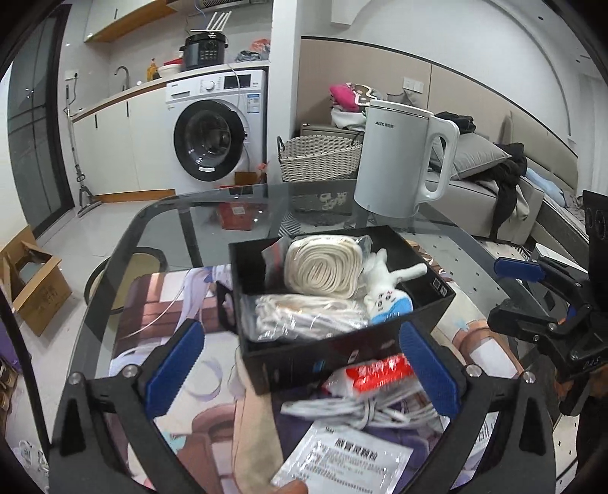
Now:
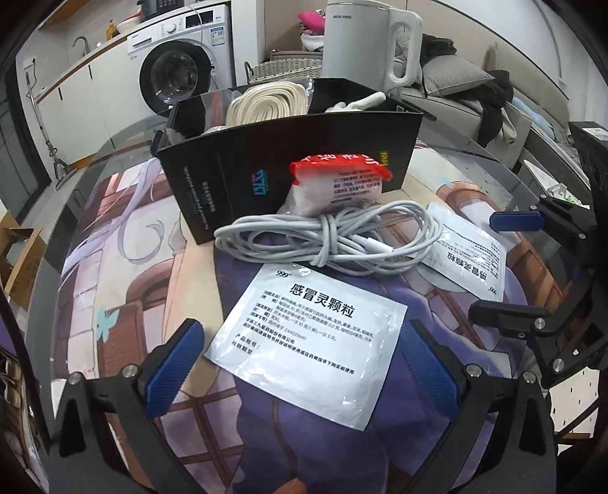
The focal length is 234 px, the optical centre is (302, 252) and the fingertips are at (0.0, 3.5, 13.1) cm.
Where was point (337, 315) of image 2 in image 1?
[366, 459]
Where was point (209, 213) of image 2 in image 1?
[273, 382]
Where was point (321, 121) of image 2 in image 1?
[374, 330]
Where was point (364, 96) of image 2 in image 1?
[407, 256]
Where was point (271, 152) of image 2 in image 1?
[334, 351]
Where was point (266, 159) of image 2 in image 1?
[327, 354]
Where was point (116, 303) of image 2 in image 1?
[181, 430]
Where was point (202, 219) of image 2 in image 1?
[266, 385]
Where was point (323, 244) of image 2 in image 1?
[363, 418]
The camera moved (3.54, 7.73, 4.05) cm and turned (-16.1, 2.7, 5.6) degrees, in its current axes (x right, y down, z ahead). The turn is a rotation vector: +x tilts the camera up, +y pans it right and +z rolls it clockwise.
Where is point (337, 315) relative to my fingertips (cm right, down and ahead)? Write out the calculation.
Same point in image 1: (366, 459)
Lens distortion: too large to triangulate
Depth by eye: about 11.6 cm
Right of the camera = (x - centre x) * depth / focal length = (337 - 302) * 11.6 / 234 = 1.7 cm
Down from the camera = (y - centre y) * depth / focal length = (315 - 252) * 11.6 / 234 = 3.1 cm
Offset = (right, down, depth) - fingertips = (1.7, 3.1, 11.6) - (0.0, 3.5, 13.1) = (1.7, -0.4, -1.5) cm
Between the fingers? yes
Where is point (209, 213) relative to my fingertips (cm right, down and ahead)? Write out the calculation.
Same point in image 1: (273, 382)
Lens distortion: too large to triangulate
Depth by eye: about 13.2 cm
Right of the camera: about -5.6 cm
Down from the camera: about -2.4 cm
Offset = (right, down, depth) - fingertips = (-5.6, -2.4, 13.2) - (0.0, 3.5, 13.1) = (-5.6, -5.9, 0.1) cm
Between the fingers? no
